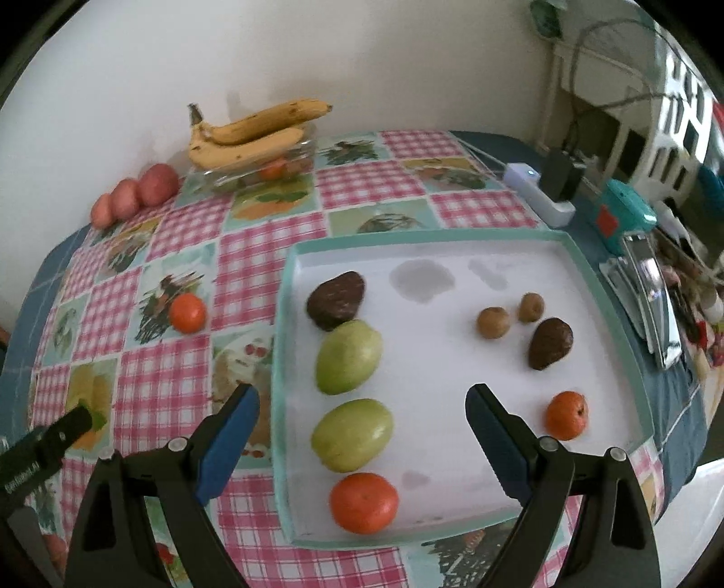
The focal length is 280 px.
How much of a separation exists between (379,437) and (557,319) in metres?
0.161

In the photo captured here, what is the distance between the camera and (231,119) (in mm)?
364

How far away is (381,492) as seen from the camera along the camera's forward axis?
0.418ft

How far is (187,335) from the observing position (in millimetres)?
222

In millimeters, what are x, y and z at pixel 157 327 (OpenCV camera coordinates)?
(-209, 17, 229)

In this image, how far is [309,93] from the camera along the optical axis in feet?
1.185

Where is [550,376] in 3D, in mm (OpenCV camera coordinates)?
(154, 53, 183)

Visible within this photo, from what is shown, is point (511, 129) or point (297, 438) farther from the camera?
point (511, 129)

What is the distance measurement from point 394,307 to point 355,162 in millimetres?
265

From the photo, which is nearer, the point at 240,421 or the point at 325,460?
the point at 240,421

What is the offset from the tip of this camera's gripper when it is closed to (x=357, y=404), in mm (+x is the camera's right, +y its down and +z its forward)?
(-3, 17, 25)

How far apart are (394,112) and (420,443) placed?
0.516 meters

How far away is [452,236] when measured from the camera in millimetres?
242

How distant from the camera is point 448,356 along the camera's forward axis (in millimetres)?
200

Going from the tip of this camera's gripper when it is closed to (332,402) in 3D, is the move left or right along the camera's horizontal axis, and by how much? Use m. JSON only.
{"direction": "left", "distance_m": 0.021}

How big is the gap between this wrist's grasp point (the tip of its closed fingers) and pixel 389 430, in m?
0.040

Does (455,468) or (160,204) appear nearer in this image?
(455,468)

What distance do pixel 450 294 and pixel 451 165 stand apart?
25.3 cm

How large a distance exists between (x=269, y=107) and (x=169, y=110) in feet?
0.632

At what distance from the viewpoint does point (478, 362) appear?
0.196 metres

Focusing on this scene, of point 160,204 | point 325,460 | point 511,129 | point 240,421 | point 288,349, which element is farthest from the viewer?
point 511,129

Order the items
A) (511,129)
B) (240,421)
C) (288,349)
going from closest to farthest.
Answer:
(240,421), (288,349), (511,129)

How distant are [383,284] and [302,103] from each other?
289 millimetres

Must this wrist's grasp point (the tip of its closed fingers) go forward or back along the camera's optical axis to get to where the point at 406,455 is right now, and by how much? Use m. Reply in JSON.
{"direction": "forward", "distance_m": 0.034}

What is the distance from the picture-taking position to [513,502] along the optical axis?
0.136 meters

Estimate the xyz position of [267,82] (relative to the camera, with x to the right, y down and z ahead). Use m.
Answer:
(-0.156, -0.383, 0.327)

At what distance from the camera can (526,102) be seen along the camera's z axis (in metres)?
0.391
